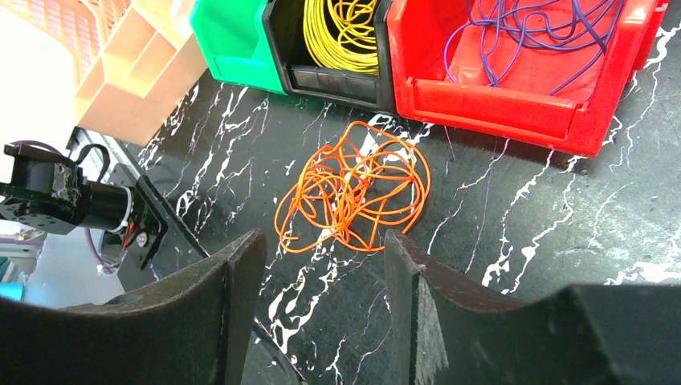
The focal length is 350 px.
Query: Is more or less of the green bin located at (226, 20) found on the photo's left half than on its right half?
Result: more
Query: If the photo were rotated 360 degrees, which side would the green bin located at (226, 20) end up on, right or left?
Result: left
